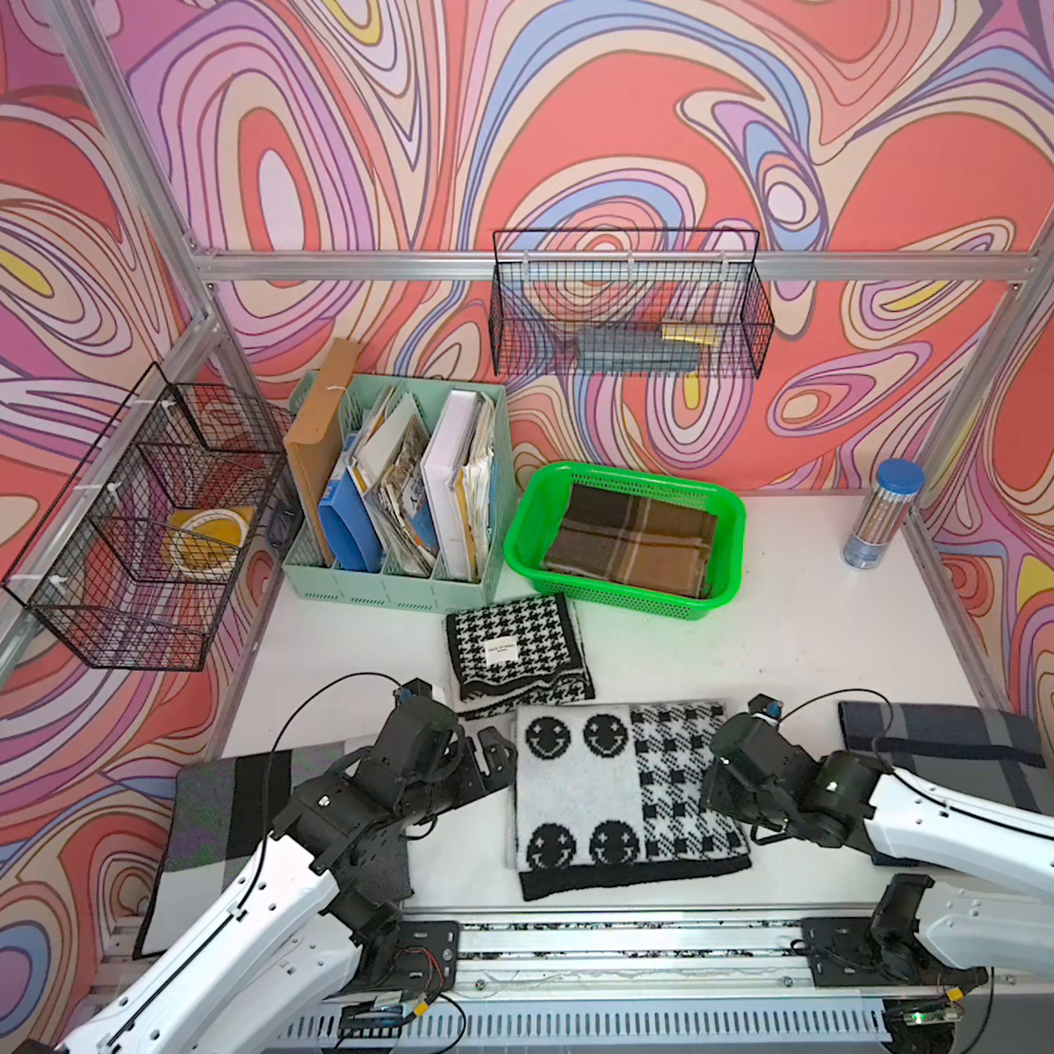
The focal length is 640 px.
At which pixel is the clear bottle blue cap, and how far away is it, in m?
(899, 480), 0.981 m
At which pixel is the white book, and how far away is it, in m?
(458, 458), 0.906 m
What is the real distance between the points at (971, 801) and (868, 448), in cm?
80.8
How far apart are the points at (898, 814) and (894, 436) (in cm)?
81.8
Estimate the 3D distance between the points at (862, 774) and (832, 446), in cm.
74.5
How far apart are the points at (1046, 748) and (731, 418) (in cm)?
69.3
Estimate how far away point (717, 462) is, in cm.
121.4
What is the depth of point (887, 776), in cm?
58.0
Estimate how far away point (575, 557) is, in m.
1.056
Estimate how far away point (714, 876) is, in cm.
79.0
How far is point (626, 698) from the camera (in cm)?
95.5
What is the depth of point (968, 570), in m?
1.104
